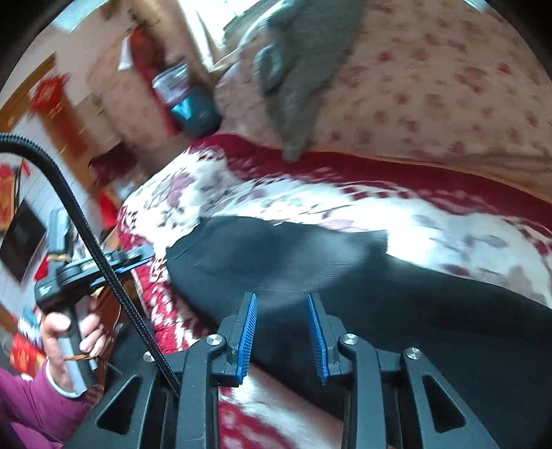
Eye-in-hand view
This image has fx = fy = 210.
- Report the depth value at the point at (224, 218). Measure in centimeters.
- Roughly 29.6 centimeters.
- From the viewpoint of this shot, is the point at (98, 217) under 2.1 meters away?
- Yep.
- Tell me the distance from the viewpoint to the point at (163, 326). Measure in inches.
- Looks like 10.2 inches.
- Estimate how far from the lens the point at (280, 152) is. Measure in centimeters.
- I'd estimate 53.0 centimeters.
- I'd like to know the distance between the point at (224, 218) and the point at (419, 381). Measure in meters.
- Roughly 0.289 meters.
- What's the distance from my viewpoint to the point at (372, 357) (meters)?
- 0.064 meters.
